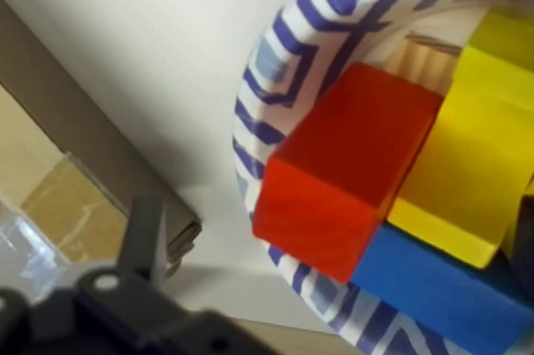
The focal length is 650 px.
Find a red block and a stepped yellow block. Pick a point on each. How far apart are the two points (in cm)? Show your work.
Red block: at (341, 160), depth ~ 16.4 cm
Stepped yellow block: at (530, 63), depth ~ 15.0 cm
Offset in the image plane ~ 4.7 cm
Depth offset = 16.4 - 15.0 = 1.4 cm
Total distance = sqrt(offset in the image plane**2 + depth offset**2) = sqrt(4.7**2 + 1.4**2) = 4.9 cm
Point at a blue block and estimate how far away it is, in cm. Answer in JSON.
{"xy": [468, 301], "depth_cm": 18.7}
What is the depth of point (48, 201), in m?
0.247
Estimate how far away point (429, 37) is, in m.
0.193
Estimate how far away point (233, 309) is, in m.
0.317
